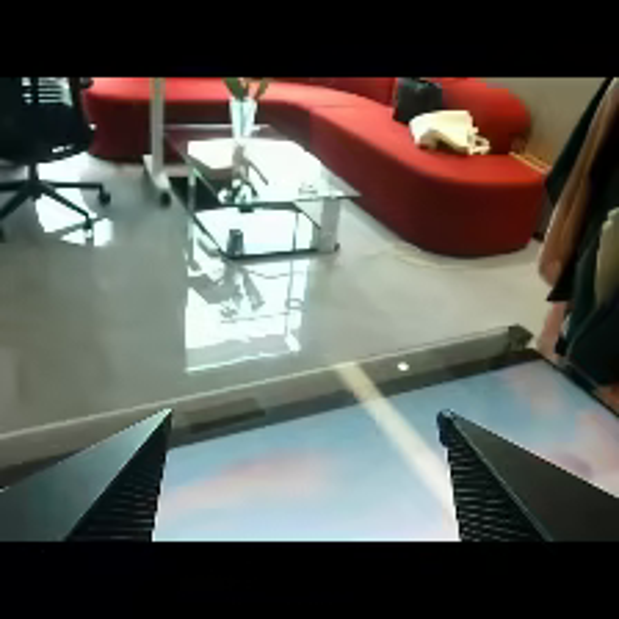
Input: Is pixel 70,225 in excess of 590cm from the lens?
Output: No.
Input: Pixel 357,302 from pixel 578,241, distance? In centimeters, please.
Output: 130.7
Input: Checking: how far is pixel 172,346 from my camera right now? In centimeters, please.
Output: 214.0
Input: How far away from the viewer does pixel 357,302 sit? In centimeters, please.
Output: 247.7
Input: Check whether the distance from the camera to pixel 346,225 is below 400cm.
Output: Yes.
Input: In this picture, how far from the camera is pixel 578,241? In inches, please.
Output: 47.2
